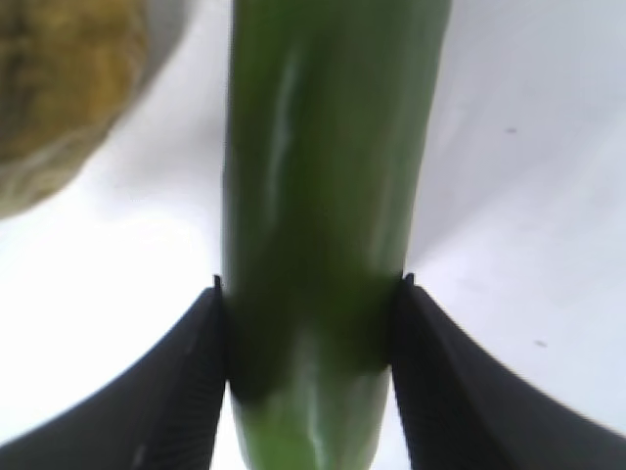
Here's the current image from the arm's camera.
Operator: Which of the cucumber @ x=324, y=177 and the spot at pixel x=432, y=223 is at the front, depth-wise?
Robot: The nearer one is the cucumber @ x=324, y=177.
